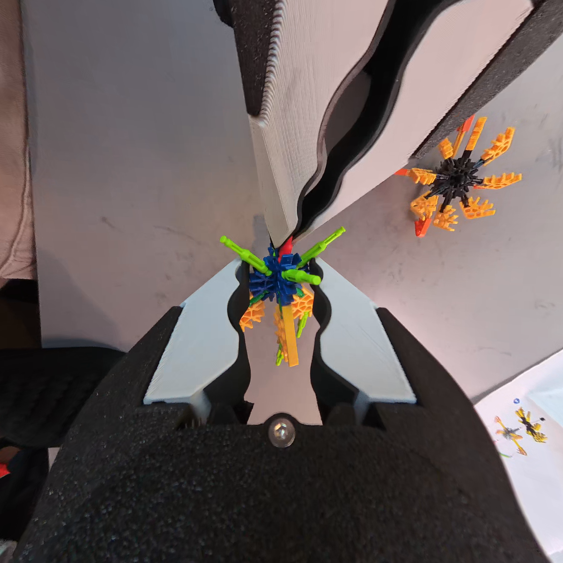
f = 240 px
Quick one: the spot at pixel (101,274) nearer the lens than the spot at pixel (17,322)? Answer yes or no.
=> yes
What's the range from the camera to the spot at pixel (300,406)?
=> The z-distance from the camera to the spot at pixel (300,406) is 27.1 centimeters.
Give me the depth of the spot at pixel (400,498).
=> The depth of the spot at pixel (400,498) is 4.3 centimeters.
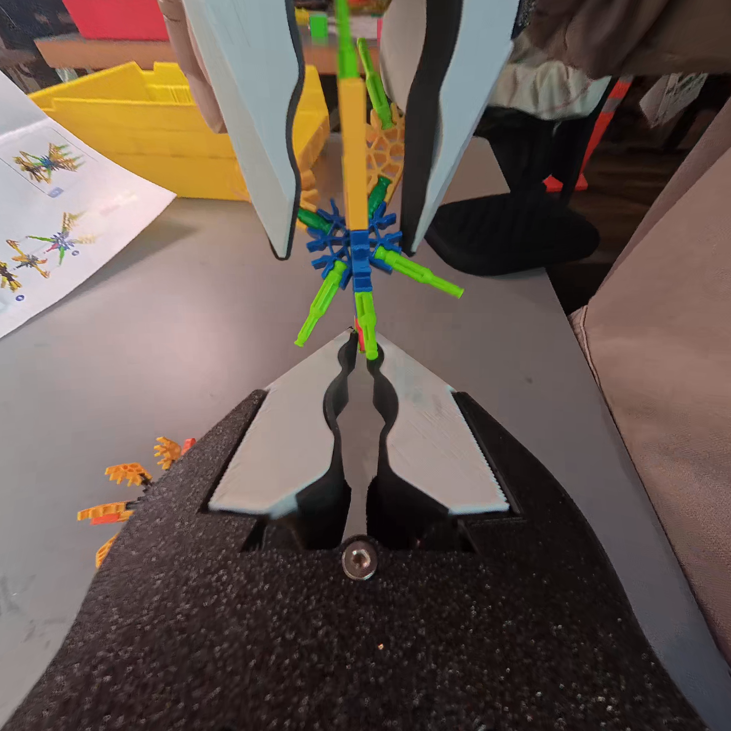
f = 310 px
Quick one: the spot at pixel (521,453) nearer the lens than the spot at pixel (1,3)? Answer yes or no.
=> yes
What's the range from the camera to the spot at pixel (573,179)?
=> The z-distance from the camera to the spot at pixel (573,179) is 93.5 centimeters.
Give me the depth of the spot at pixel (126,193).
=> The depth of the spot at pixel (126,193) is 33.5 centimeters.
